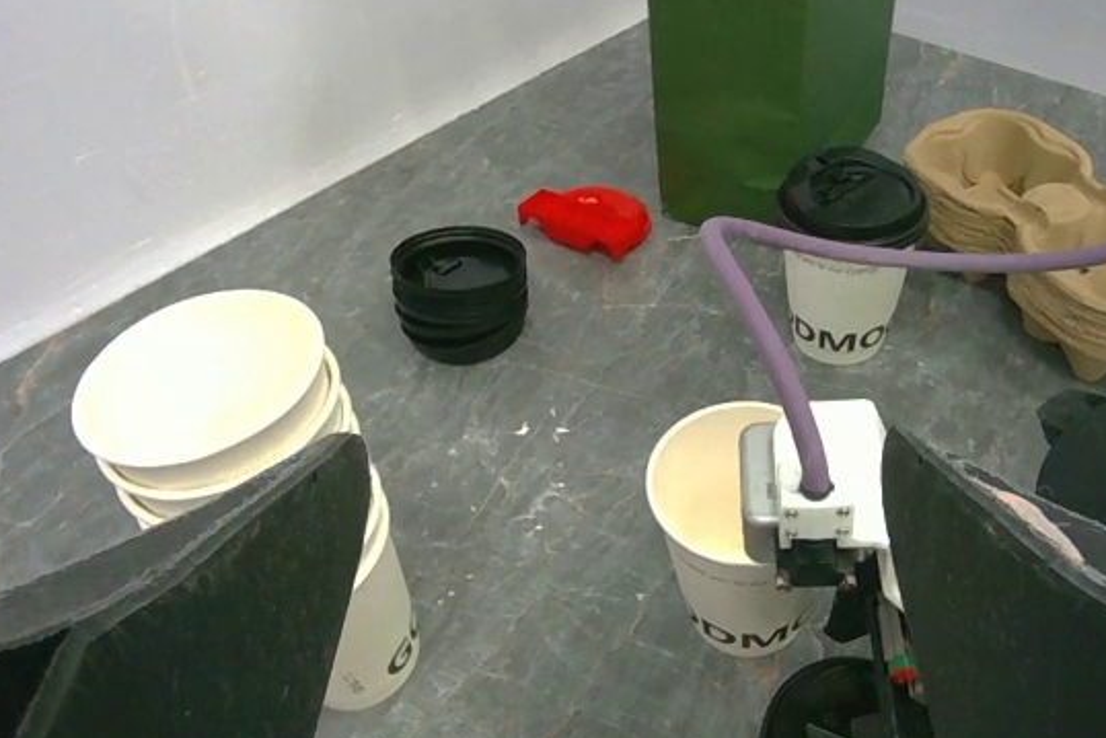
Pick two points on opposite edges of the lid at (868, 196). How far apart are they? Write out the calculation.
True size ≈ 8.3 cm
Opposite edges: (782, 186), (927, 204)
Size in the image = √((927 - 782)² + (204 - 186)²) = 146 px
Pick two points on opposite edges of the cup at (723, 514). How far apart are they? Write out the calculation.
True size ≈ 12.5 cm
Opposite edges: (706, 411), (747, 656)
Size in the image = √((747 - 706)² + (656 - 411)²) = 248 px
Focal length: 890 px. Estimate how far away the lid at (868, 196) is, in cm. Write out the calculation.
Depth = focal length · true size / size in the image = 890 · 8.3 / 146 = 50.6 cm
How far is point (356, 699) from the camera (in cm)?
43.2
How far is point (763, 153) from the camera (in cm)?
62.2
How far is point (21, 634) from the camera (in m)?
0.069
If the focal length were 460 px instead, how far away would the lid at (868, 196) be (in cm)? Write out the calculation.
Depth = focal length · true size / size in the image = 460 · 8.3 / 146 = 26.2 cm
